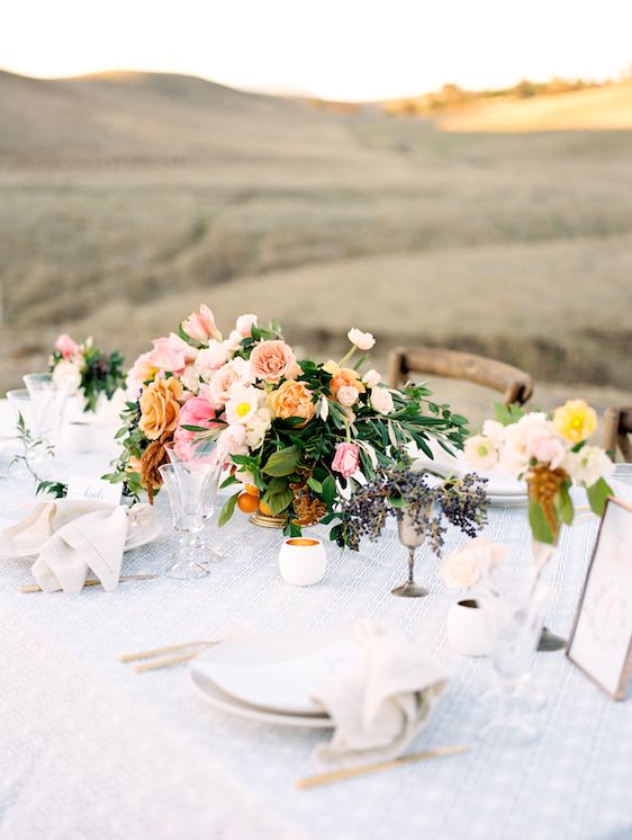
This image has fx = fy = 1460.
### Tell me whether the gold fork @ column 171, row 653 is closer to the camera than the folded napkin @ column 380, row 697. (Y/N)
N

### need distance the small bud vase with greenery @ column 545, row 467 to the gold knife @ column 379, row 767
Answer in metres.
around 0.38 m

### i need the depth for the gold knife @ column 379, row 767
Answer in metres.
around 1.30 m

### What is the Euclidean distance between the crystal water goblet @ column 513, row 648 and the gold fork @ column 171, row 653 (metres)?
around 0.38 m

